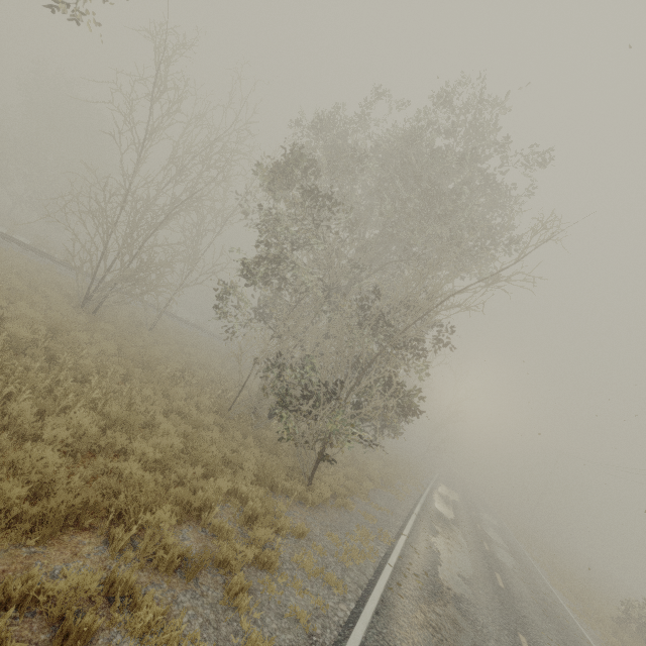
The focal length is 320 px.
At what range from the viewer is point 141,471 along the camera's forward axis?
19.6ft

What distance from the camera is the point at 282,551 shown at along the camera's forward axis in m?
6.39

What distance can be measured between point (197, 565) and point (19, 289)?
46.7ft

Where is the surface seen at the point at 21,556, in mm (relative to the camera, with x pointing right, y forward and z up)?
(-3589, 3848, -2784)

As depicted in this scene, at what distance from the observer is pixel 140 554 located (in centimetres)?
475

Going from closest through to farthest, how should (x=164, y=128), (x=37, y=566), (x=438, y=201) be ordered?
(x=37, y=566) → (x=438, y=201) → (x=164, y=128)

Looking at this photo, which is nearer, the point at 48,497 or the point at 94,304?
the point at 48,497

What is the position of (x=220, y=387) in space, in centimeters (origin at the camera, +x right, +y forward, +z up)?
(-523, 1648, -327)

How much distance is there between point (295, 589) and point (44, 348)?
29.1 ft

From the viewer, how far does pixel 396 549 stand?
995 centimetres

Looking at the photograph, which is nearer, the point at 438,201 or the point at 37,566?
the point at 37,566

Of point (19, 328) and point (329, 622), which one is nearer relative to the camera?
point (329, 622)

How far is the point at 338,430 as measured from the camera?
32.8 ft

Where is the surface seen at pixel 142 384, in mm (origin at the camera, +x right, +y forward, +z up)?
(-5840, 10469, -1979)

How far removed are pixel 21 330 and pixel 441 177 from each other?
52.7ft

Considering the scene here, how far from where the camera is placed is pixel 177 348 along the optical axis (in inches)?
784

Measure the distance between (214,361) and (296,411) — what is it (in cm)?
1402

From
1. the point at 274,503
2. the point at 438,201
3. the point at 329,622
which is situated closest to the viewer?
the point at 329,622

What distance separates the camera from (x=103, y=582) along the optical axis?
4.01m

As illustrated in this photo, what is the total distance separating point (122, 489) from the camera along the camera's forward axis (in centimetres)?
501

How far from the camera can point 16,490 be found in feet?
12.8
